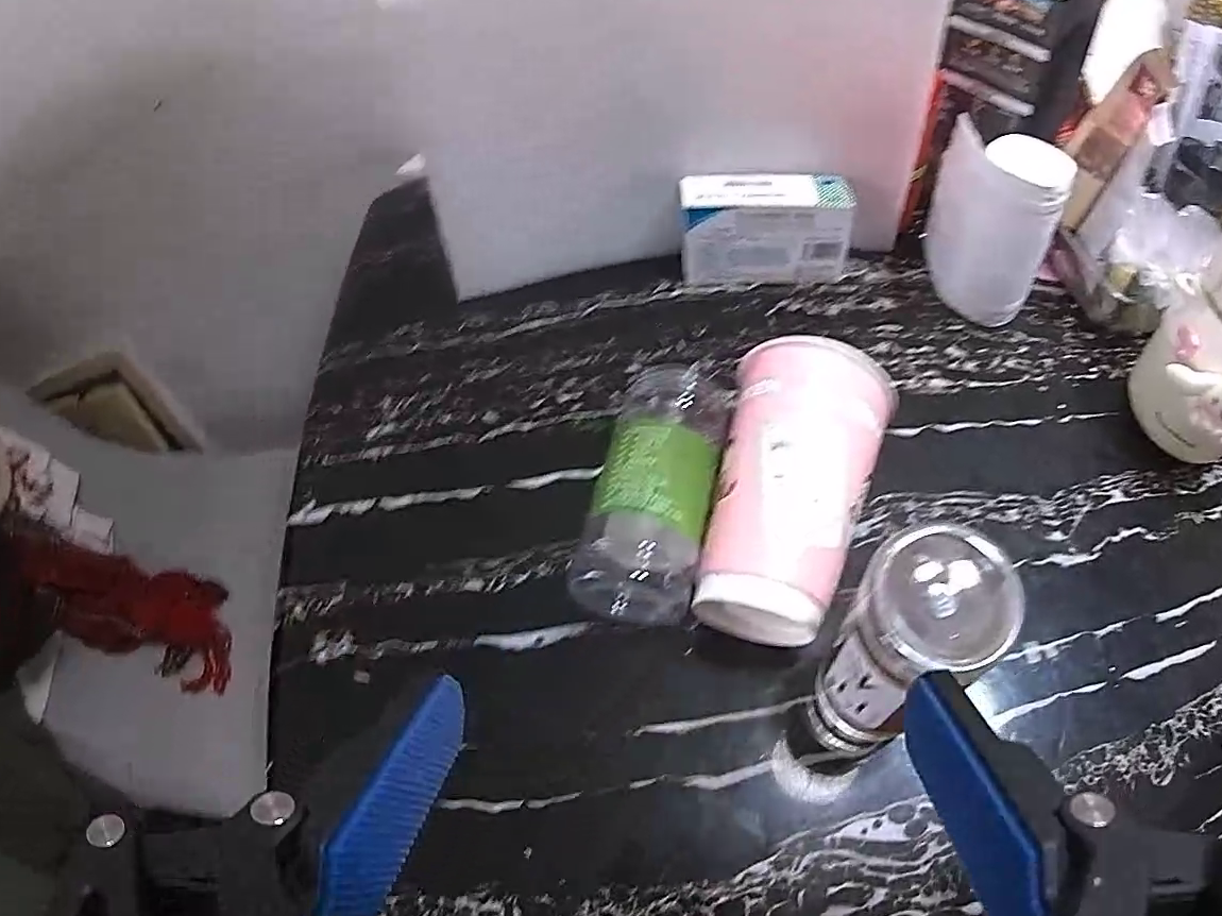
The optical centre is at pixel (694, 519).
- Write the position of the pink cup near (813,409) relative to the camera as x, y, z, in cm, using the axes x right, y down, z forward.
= (6.1, -3.8, 30.9)
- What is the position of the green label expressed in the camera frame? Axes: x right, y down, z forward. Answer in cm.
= (-1.3, -1.1, 31.7)
